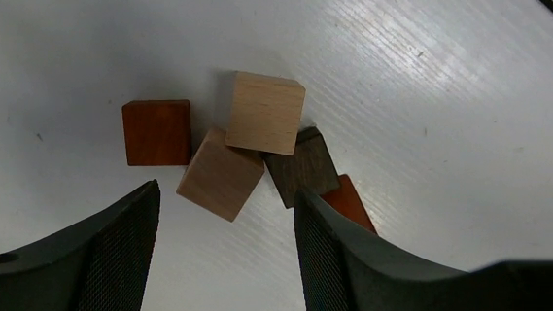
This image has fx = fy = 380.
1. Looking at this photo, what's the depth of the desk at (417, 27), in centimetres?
17.8 centimetres
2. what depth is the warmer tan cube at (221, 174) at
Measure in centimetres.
16.8 centimetres
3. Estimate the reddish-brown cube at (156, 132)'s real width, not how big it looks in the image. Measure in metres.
0.031 metres
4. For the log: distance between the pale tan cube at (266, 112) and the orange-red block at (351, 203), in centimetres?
6.9 centimetres
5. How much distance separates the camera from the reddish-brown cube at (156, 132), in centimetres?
17.7 centimetres
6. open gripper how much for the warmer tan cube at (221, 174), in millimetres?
30 millimetres
